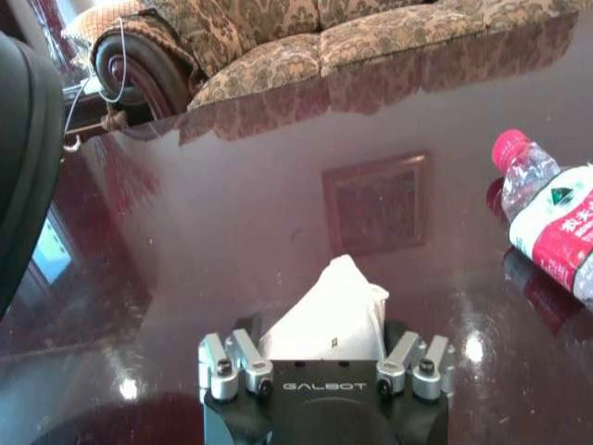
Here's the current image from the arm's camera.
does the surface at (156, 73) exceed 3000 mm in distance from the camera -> no
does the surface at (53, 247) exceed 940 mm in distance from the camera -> no
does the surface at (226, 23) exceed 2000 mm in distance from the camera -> no
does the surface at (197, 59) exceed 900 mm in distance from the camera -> yes
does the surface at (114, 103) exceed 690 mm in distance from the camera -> yes
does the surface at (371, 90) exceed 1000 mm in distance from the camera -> no
